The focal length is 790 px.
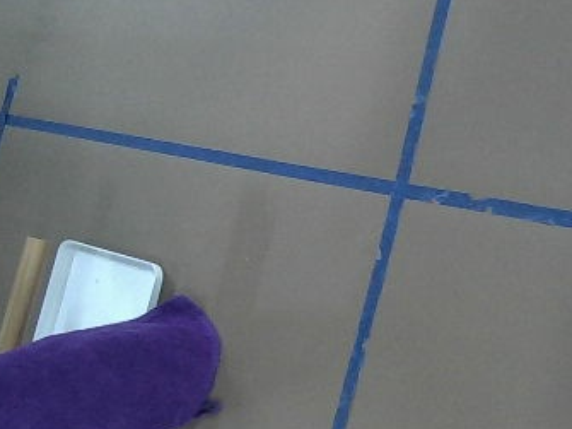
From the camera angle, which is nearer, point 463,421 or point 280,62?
point 463,421

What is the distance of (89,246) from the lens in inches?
25.05

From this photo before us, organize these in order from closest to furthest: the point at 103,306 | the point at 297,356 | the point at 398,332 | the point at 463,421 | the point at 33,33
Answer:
the point at 463,421 → the point at 398,332 → the point at 297,356 → the point at 103,306 → the point at 33,33

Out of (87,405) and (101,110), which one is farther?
(101,110)

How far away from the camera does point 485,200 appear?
48.2 cm

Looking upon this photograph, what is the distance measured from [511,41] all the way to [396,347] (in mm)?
206

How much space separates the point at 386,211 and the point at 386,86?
87mm

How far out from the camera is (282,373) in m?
0.54

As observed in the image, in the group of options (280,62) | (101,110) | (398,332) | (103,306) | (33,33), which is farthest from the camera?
(33,33)

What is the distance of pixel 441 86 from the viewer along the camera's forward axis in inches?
20.19

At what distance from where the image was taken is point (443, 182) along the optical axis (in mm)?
500

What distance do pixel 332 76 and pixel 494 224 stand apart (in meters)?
0.16

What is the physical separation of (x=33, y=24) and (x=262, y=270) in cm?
34.9

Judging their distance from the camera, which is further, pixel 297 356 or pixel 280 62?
pixel 280 62

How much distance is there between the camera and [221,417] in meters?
0.55

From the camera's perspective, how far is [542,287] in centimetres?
45.5

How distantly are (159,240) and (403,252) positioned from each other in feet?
0.67

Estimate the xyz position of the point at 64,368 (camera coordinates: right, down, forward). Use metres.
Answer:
(-0.134, 0.093, 0.485)

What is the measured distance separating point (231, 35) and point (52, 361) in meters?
0.28

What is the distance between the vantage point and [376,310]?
50.7 cm

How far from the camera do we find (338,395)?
51.0cm

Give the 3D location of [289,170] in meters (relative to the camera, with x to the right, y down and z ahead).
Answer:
(0.003, -0.032, 0.562)

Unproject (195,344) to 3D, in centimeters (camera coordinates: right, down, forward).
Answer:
(-6.2, 8.9, 54.5)
